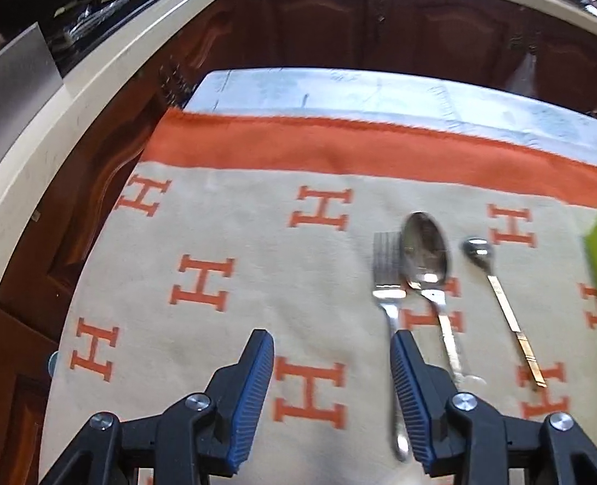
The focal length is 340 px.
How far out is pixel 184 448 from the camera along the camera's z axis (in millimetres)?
61

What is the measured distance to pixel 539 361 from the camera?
186 millimetres

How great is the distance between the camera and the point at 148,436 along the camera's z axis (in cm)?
6.9

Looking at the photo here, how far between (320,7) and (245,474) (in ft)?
2.743

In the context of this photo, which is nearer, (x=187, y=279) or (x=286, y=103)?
(x=187, y=279)

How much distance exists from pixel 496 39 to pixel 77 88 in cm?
85.1

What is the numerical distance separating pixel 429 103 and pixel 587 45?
69.5 cm

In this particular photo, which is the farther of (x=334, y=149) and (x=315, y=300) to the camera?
(x=334, y=149)

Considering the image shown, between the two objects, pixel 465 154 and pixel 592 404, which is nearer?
pixel 592 404

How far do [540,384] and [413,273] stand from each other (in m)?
0.127

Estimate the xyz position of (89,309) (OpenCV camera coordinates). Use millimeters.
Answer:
(-171, 52, 232)

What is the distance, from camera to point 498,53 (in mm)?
637

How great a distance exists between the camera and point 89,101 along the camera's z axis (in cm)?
27.1

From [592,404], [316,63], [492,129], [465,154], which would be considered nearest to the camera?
[592,404]

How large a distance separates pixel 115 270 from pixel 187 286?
0.070m

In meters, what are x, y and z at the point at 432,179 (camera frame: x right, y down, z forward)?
(0.119, -0.057, 0.281)

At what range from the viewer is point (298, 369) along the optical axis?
20.3cm

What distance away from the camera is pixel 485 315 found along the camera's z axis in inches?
8.29

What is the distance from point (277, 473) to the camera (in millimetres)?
168

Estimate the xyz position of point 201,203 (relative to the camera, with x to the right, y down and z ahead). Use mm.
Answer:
(-84, -34, 282)

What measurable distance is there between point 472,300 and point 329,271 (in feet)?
0.350

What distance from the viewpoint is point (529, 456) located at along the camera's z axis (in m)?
0.055

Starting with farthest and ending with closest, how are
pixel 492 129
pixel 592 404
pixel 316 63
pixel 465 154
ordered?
pixel 316 63, pixel 492 129, pixel 465 154, pixel 592 404
